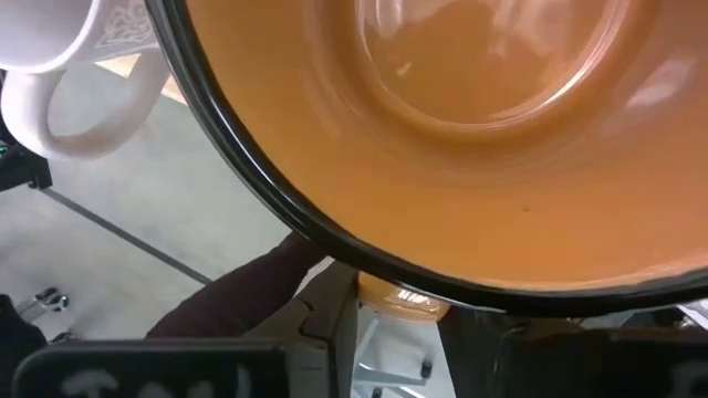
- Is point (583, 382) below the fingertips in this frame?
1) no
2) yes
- 2
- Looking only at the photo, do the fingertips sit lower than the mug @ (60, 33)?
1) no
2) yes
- 2
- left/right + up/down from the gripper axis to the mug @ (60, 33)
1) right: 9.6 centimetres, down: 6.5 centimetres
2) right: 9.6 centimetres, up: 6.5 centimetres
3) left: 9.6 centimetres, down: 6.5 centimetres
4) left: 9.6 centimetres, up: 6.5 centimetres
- 4
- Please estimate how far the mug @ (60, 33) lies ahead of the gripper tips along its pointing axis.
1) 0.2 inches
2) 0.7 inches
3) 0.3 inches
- 2
